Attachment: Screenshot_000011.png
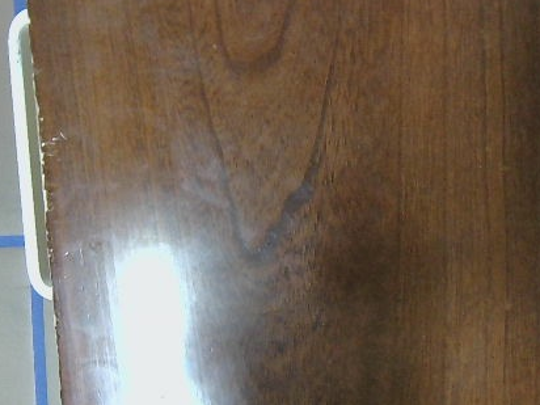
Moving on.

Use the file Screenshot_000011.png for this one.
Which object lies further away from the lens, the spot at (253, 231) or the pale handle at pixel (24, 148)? the pale handle at pixel (24, 148)
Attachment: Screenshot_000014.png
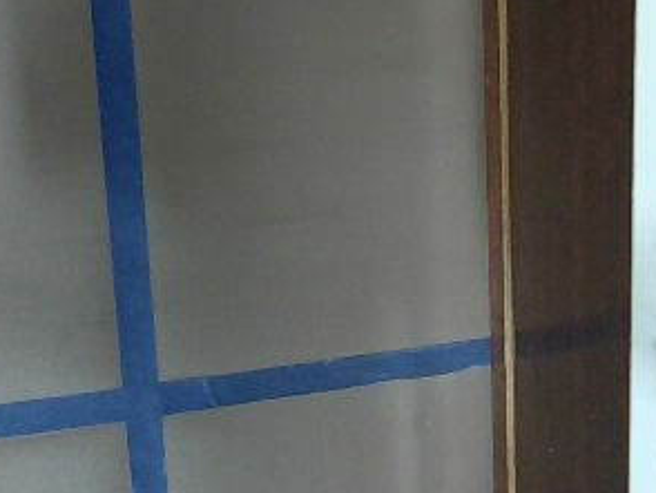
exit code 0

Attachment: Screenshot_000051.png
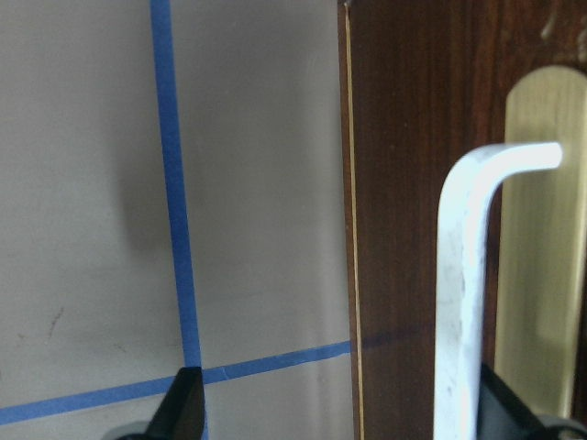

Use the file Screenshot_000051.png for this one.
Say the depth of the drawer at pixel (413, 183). 20cm
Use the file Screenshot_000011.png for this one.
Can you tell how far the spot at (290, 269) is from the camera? 29cm
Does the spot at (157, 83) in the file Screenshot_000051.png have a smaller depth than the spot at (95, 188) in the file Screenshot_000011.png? yes
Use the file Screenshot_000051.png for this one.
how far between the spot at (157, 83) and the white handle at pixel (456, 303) 19cm
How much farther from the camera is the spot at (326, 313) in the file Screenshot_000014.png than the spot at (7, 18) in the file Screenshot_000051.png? 10cm
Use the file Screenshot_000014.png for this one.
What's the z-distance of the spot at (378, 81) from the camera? 29cm
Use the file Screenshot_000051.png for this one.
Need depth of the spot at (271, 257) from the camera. 27cm
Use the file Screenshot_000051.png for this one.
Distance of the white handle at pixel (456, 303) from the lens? 12cm
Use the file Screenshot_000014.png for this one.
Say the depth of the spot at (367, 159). 30cm
